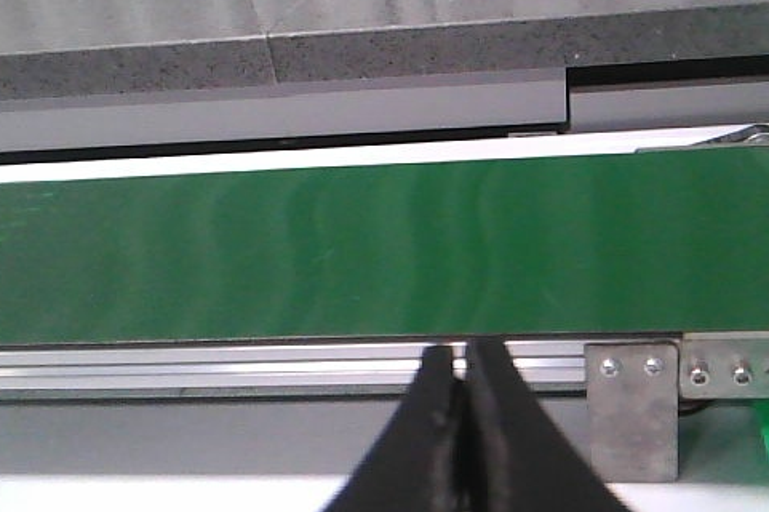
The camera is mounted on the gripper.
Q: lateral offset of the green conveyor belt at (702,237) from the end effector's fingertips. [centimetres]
Estimate: 10.5 cm to the right.
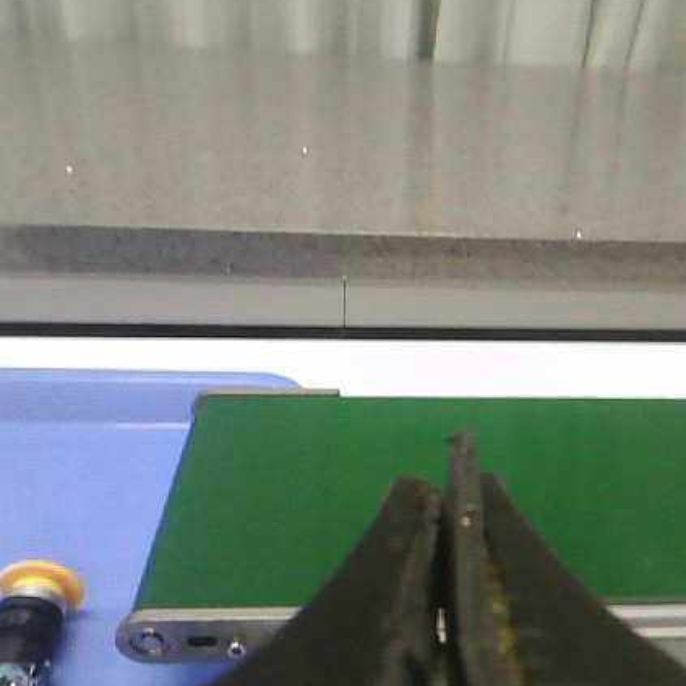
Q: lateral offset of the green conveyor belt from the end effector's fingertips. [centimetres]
Estimate: 11.4 cm to the right.
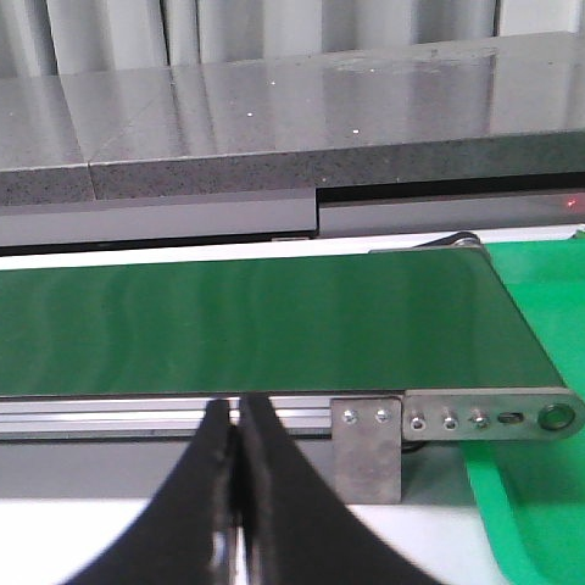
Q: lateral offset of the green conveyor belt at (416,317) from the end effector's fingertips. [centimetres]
Estimate: 10.3 cm to the right.
